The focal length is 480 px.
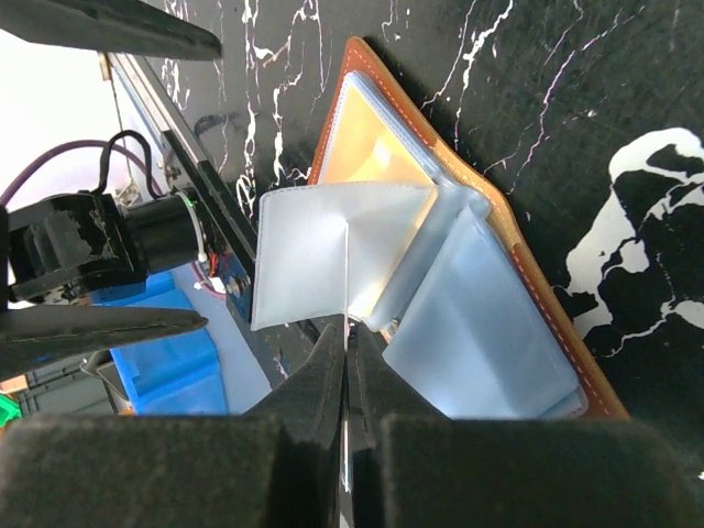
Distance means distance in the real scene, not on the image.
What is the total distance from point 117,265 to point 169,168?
13.6 centimetres

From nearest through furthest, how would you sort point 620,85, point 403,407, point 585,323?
point 403,407 < point 620,85 < point 585,323

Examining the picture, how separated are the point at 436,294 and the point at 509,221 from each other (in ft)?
0.112

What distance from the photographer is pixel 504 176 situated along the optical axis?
14.1cm

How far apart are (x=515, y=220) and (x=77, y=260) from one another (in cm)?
32.5

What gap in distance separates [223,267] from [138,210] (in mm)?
85

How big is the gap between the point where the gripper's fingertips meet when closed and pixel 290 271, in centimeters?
3.2

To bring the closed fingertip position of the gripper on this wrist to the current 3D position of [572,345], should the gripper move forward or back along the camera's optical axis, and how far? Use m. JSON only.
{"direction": "back", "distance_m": 0.019}

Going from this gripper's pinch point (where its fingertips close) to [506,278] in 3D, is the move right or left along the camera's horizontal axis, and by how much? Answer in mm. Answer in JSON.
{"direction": "right", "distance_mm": 45}

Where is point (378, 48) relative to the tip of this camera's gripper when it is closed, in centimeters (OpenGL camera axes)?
(1.1, 9.7, -2.0)

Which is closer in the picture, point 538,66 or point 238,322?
point 538,66

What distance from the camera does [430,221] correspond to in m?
0.150

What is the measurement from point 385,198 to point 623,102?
0.065m

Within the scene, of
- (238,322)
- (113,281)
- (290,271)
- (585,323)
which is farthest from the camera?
(238,322)

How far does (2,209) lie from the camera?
6.85 inches

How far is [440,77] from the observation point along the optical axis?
14.9 cm

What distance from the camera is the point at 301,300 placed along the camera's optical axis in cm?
17.4

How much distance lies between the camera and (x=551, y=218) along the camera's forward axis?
0.132m

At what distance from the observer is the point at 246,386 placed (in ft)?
1.712

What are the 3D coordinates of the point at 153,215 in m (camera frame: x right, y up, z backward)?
(-0.166, 0.041, -0.397)

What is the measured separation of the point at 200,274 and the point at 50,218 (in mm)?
199

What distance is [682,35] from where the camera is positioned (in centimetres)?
9.3

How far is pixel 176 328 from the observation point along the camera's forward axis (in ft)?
0.529

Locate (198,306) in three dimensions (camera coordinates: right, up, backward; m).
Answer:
(-0.197, -0.055, -0.612)

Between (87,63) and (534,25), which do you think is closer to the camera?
(534,25)

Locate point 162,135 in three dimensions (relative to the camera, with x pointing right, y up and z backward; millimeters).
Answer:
(-182, 123, -458)

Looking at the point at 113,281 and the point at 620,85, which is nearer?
the point at 620,85
